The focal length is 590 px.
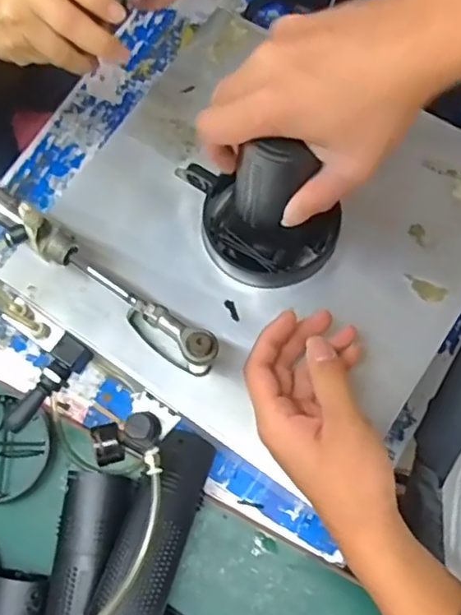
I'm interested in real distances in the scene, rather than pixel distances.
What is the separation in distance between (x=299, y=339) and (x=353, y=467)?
93 millimetres

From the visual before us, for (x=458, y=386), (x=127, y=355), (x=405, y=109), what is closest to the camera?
(x=405, y=109)

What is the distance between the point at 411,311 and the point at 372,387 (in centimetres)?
6.2

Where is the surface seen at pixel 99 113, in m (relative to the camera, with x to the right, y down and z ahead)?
(-0.151, -0.221, 0.672)

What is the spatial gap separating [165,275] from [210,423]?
11.4 centimetres

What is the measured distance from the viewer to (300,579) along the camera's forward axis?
0.502m

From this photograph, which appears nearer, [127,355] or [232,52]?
[127,355]

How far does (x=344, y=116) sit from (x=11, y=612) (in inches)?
17.13

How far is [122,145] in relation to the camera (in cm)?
47.4

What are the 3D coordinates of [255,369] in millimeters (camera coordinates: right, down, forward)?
(15, 38, 362)

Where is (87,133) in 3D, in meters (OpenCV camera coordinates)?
(-0.162, -0.197, 0.663)

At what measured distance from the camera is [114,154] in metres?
0.473

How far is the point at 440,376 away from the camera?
57.3 cm

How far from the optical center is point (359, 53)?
0.947 ft

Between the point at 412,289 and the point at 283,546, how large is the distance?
0.253 metres

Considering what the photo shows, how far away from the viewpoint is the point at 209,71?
493 mm

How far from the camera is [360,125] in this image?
296 mm

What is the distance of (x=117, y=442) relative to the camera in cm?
43.8

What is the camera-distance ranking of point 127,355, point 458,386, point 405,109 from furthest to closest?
point 458,386
point 127,355
point 405,109

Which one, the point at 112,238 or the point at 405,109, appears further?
the point at 112,238

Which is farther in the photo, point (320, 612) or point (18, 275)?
point (320, 612)

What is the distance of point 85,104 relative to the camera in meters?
0.675

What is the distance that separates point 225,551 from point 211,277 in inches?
9.71
